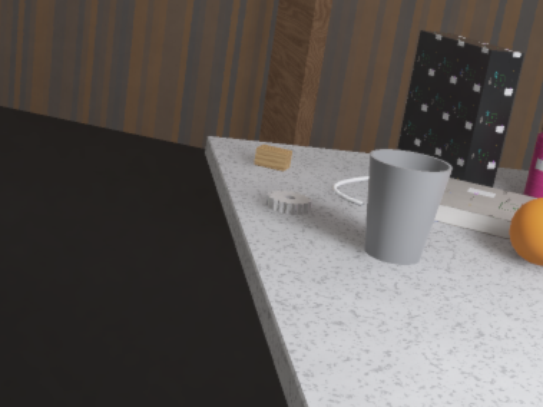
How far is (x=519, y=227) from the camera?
3.220ft

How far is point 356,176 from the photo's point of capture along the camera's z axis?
126.2 cm

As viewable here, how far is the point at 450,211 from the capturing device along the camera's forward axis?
3.610ft

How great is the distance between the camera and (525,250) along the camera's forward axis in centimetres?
98.1

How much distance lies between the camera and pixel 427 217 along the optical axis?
0.921 m

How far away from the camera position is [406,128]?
1376 mm

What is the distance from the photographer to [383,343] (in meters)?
0.743

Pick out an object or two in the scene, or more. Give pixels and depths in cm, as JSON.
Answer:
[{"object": "gear", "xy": [288, 202], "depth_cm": 104.6}, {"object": "box", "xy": [460, 103], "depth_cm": 126.2}]
